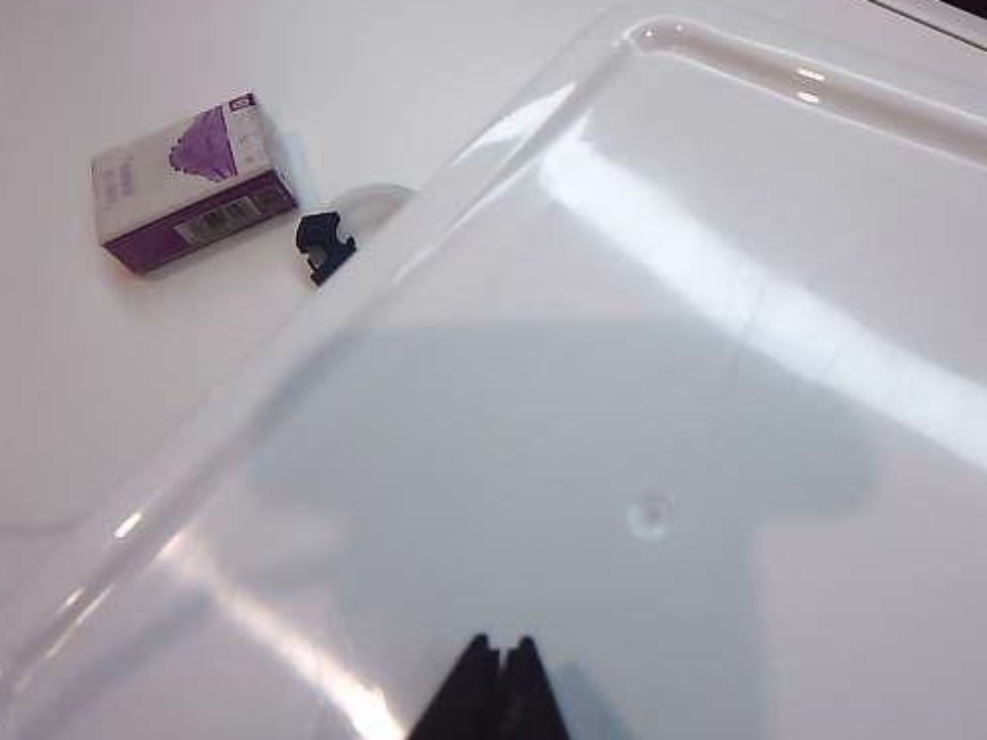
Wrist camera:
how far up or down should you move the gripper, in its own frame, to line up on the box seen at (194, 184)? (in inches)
Down by 2.3 inches

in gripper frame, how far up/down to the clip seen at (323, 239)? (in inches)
Down by 2.8 inches

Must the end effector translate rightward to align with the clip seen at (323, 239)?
No

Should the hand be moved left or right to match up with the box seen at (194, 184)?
Left

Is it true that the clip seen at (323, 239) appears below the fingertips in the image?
No

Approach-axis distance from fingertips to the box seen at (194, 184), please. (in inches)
10.7 inches

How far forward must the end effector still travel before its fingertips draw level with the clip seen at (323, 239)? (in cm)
24.5 centimeters

